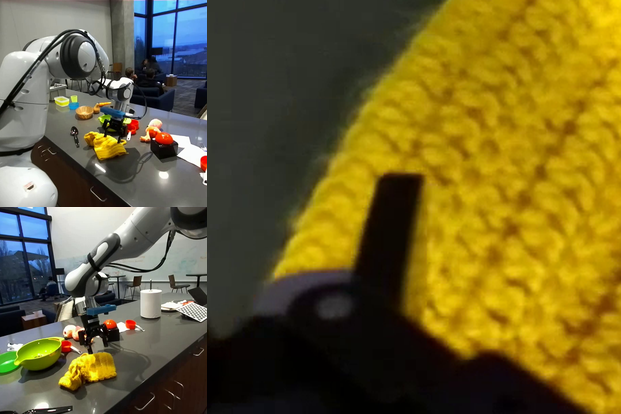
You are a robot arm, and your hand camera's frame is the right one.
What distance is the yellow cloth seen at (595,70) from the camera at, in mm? About 204 millimetres from the camera.
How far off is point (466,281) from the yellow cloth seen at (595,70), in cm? Looks like 5.2 centimetres.
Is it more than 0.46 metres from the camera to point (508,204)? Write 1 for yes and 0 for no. 0
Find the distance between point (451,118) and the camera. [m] It's about 0.197 metres away.
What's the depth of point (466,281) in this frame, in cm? Roughly 19.2 centimetres.
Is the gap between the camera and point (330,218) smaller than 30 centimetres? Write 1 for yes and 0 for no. 1
